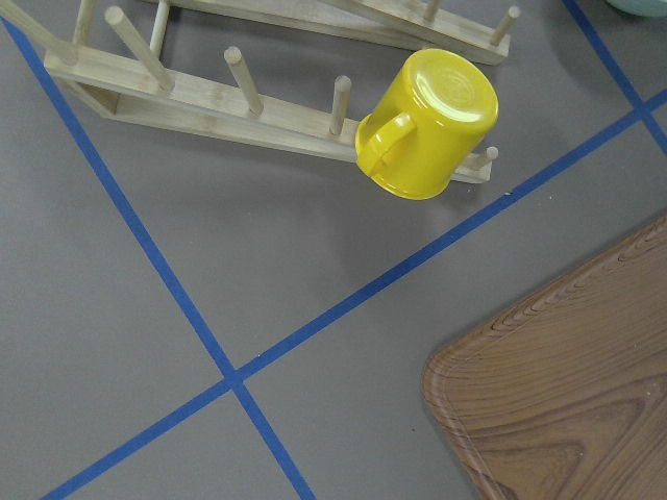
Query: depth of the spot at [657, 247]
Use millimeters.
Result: 381mm
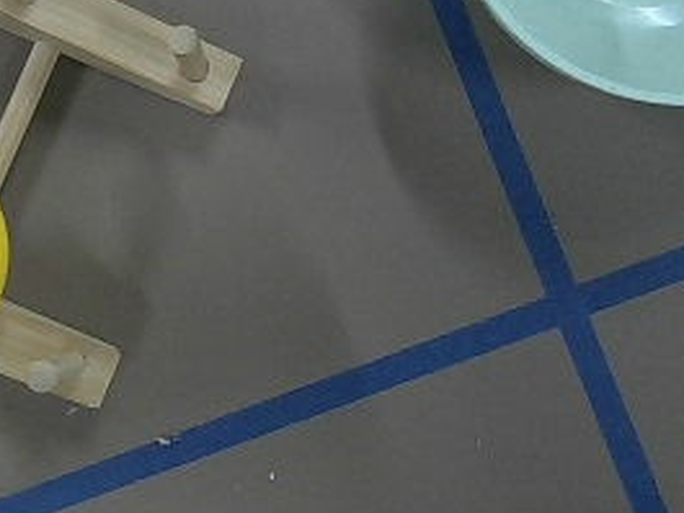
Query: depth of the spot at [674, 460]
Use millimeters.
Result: 397mm
